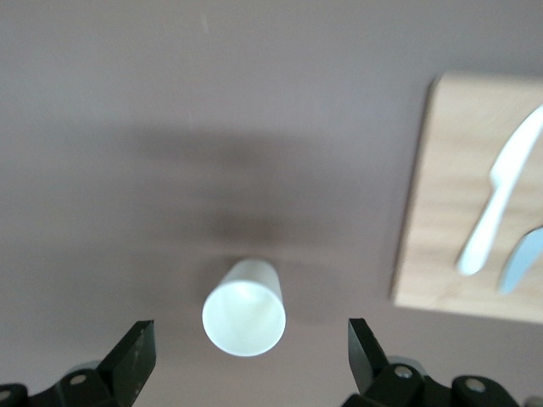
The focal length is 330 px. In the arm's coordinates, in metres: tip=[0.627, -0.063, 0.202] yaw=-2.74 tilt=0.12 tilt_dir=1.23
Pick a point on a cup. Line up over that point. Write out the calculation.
Cup: pixel (243, 317)
Going straight down, the gripper lands at: (276, 224)
Offset right in the image ~ -0.031 m
Offset up in the image ~ -0.087 m
Image right, in the arm's axes = (cos(yaw), sin(yaw)) = (cos(-2.74), sin(-2.74)) = (-0.920, -0.391)
Image up, in the arm's axes = (-sin(yaw), cos(yaw)) = (0.391, -0.920)
Move = offset right * image right + offset up * image up = -0.031 * (-0.920, -0.391) + (-0.087) * (0.391, -0.920) = (-0.005, 0.092) m
Goal = tip + move = (0.627, -0.063) + (-0.005, 0.092) = (0.622, 0.029) m
Distance to move = sqrt((-0.005)**2 + 0.092**2) = 0.092 m
Already lined up (within 0.02 m)? 0.092 >= 0.02, so no
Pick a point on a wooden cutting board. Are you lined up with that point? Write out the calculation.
Wooden cutting board: pixel (473, 112)
Going straight down, the gripper lands at: (276, 224)
Offset right in the image ~ 0.187 m
Offset up in the image ~ 0.112 m
Image right, in the arm's axes = (cos(yaw), sin(yaw)) = (cos(-2.74), sin(-2.74)) = (-0.920, -0.391)
Image up, in the arm's axes = (-sin(yaw), cos(yaw)) = (0.391, -0.920)
Move = offset right * image right + offset up * image up = 0.187 * (-0.920, -0.391) + 0.112 * (0.391, -0.920) = (-0.128, -0.176) m
Goal = tip + move = (0.627, -0.063) + (-0.128, -0.176) = (0.499, -0.239) m
Distance to move = sqrt((-0.128)**2 + (-0.176)**2) = 0.218 m
Lined up (within 0.02 m)? 0.218 >= 0.02, so no
